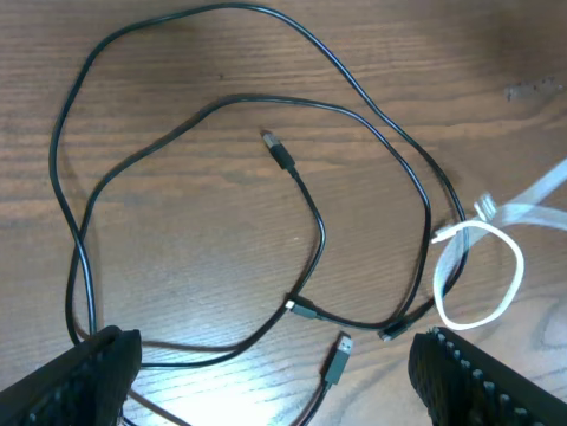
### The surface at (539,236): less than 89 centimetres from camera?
yes

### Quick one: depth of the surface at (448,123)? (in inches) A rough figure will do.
approximately 15 inches

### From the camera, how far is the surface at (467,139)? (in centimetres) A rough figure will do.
approximately 38 centimetres

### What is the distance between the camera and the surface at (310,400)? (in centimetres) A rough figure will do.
approximately 32 centimetres

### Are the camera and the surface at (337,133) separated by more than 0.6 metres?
no

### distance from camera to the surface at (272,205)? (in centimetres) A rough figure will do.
approximately 32 centimetres

